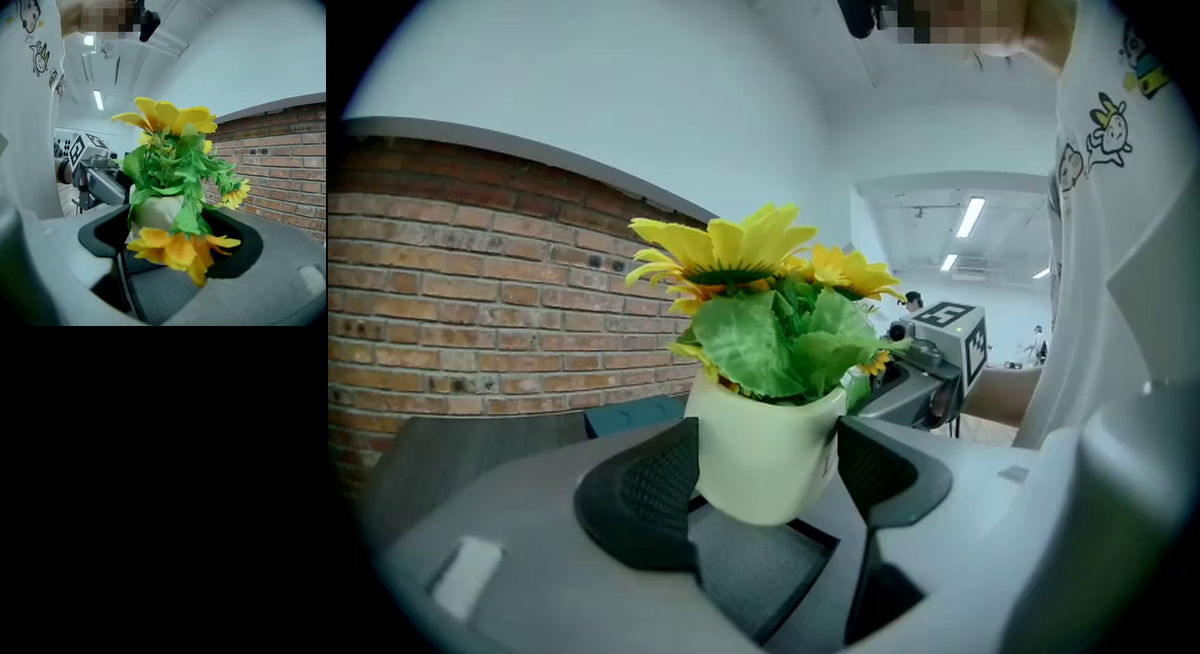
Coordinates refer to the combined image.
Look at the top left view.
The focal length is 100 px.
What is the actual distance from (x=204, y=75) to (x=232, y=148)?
2.245 ft

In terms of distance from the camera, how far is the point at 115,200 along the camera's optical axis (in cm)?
11.2

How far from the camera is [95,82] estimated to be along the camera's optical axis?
1.856 m

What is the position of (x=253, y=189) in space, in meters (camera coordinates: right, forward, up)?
(0.532, 0.432, -0.161)

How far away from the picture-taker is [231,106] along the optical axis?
0.454 m

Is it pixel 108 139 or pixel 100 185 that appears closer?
pixel 100 185

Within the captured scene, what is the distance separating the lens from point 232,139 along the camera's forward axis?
0.572m

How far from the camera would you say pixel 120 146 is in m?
3.933

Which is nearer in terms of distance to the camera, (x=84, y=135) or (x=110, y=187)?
(x=110, y=187)

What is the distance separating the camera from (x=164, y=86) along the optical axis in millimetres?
1395

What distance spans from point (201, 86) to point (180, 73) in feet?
1.954

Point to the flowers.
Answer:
(179, 247)

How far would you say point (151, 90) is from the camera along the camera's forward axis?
6.611 ft

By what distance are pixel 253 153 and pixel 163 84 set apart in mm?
1756

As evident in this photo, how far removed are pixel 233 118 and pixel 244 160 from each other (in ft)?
0.922

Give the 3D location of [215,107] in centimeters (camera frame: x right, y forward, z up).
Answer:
(36.6, 55.5, 38.1)

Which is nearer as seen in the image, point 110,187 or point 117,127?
point 110,187

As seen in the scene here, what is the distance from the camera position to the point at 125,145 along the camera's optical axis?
4.032 metres
